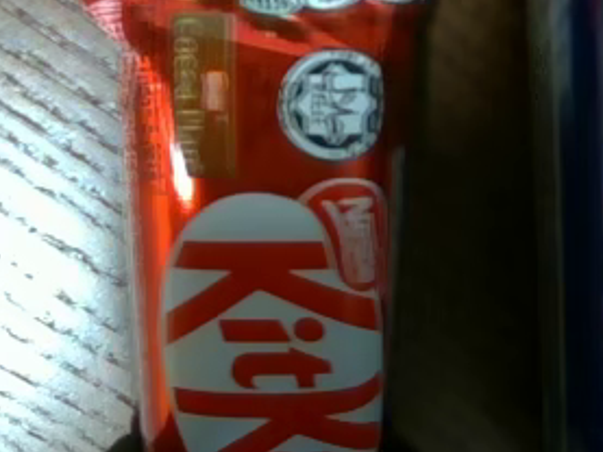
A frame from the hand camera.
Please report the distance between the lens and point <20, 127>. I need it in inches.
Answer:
3.1 inches
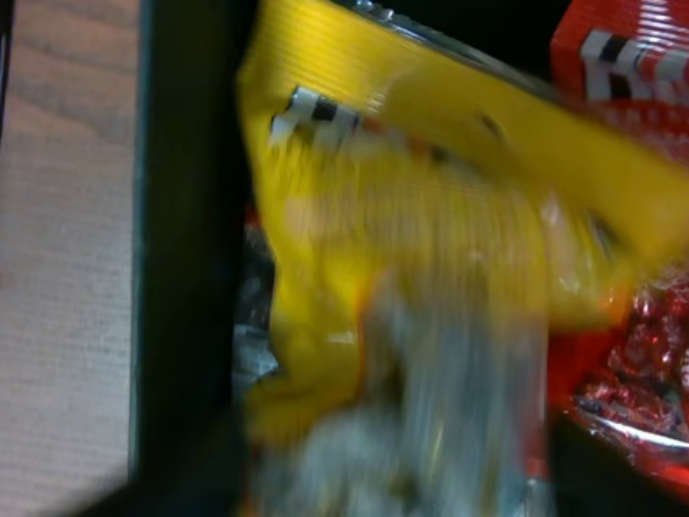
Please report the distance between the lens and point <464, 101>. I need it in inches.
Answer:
4.0 inches
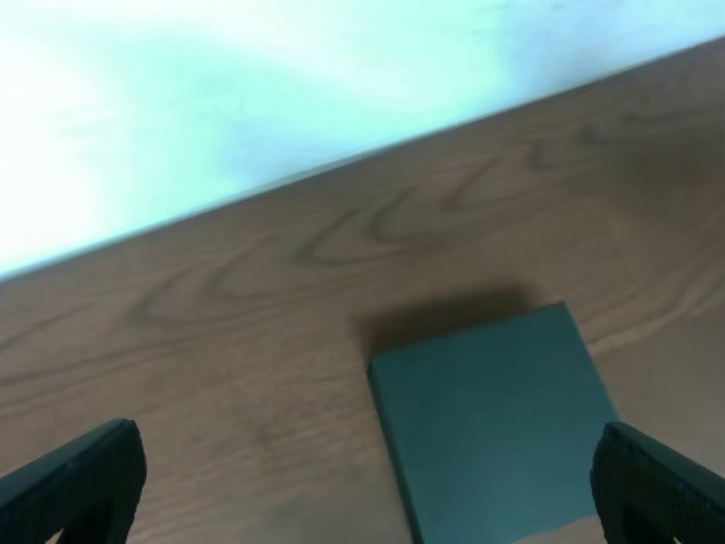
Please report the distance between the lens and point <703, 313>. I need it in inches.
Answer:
22.5 inches
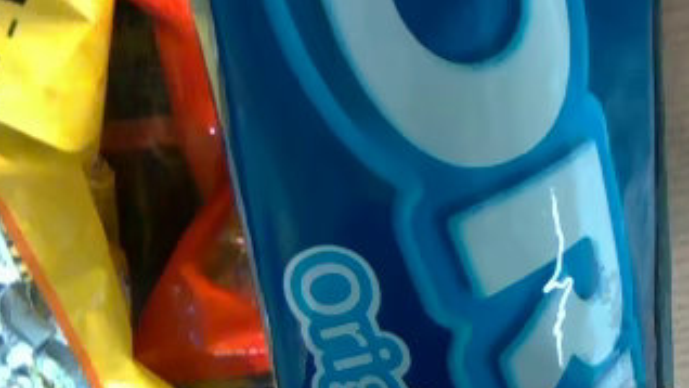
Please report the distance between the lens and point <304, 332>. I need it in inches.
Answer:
2.6 inches
